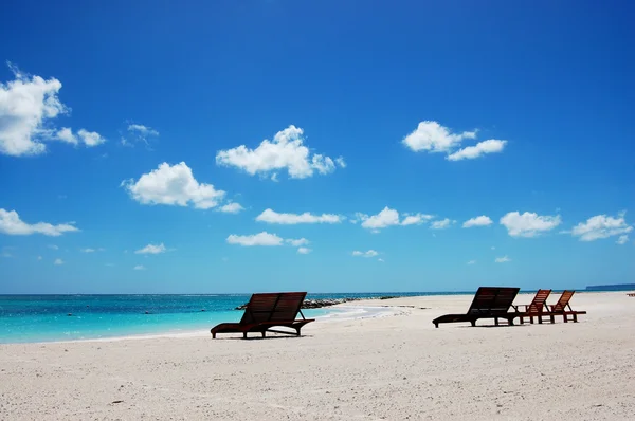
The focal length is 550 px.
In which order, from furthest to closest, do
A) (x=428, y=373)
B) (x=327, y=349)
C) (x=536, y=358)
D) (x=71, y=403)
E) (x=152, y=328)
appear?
(x=152, y=328) > (x=327, y=349) > (x=536, y=358) > (x=428, y=373) > (x=71, y=403)

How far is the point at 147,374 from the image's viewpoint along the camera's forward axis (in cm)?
821

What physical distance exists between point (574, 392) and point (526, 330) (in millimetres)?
9572

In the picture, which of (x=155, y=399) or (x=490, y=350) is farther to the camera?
(x=490, y=350)

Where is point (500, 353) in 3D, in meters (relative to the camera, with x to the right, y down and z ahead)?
(3.25, 2.55, 9.80)

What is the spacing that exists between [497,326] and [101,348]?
11705 mm

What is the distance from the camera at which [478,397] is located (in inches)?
240

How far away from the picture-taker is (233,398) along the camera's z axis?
6.32 meters

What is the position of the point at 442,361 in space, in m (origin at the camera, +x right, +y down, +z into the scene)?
(2.04, 2.46, 8.98)

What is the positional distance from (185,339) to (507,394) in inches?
432

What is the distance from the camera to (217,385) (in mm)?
7199

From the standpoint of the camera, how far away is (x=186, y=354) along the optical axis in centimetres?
1081

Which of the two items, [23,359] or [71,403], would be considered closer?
[71,403]

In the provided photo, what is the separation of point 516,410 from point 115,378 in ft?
18.1

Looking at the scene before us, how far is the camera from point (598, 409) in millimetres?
5371

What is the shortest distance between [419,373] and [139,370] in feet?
14.3

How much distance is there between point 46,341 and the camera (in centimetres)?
2067

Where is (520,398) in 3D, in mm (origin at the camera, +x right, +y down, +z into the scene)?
(2197, 2037, 5973)

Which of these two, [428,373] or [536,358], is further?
[536,358]

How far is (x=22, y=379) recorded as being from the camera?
798 centimetres

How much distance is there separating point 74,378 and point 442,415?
18.0 feet

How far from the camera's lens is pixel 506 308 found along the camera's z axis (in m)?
18.5

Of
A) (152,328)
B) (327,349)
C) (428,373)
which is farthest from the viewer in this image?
(152,328)
